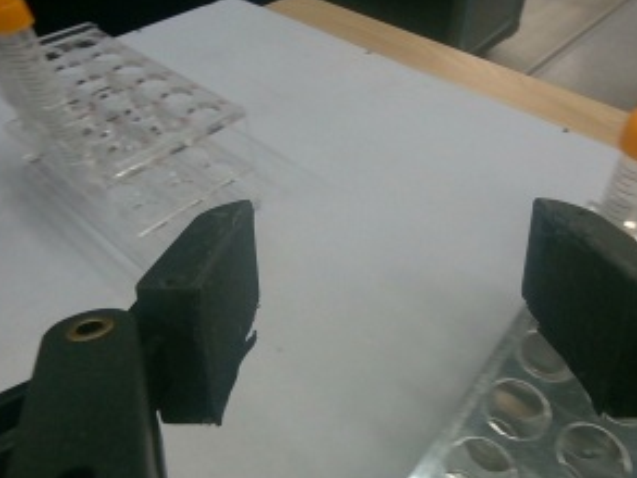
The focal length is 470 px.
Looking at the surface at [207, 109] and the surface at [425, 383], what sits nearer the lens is the surface at [425, 383].
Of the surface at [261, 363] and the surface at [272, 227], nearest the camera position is the surface at [261, 363].
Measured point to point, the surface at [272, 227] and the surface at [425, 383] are 5.2 in apart.
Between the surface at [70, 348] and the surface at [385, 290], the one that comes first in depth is the surface at [70, 348].
